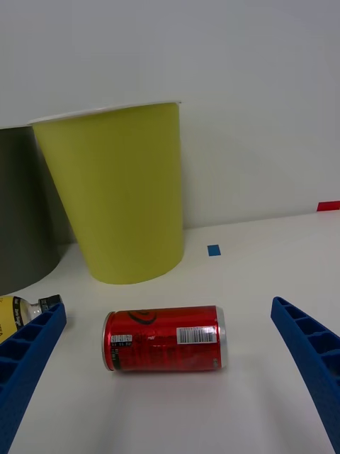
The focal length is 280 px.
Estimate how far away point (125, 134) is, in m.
0.305
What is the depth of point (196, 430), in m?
0.202
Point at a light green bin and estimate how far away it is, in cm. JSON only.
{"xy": [124, 192], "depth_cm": 33.7}
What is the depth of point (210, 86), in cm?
45.4
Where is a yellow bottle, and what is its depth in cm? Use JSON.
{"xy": [17, 310], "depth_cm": 27.9}
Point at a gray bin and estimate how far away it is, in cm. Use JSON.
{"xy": [21, 213], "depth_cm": 39.8}
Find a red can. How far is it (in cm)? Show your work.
Location: (165, 338)
Opposite edges: (103, 344), (226, 337)
Span in pixels = sqrt((226 - 103)^2 + (344 - 337)^2) = 123 px
Physical span: about 10.4 cm
Distance = focal length * physical span / span in pixels = 280 * 10.4 / 123 = 23.7 cm
